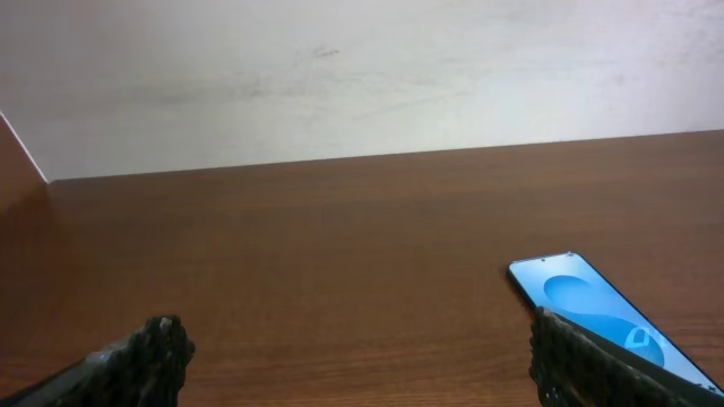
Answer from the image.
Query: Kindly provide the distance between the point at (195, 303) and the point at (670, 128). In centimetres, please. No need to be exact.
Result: 75
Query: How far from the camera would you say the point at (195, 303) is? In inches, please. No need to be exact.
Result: 14
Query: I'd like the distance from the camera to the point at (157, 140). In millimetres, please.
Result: 600
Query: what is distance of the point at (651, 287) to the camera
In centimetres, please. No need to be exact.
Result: 32
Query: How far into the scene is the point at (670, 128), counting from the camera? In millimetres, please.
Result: 601
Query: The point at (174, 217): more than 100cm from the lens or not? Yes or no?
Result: No.
